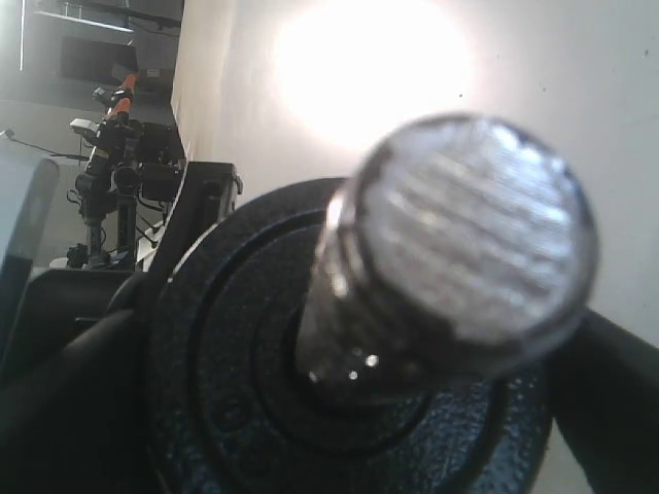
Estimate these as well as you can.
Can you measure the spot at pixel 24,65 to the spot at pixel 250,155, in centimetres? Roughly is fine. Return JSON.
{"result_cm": 244}
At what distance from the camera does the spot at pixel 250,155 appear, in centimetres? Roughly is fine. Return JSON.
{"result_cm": 57}
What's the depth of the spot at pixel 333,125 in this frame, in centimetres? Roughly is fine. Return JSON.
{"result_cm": 36}
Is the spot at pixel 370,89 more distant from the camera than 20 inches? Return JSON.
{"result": false}
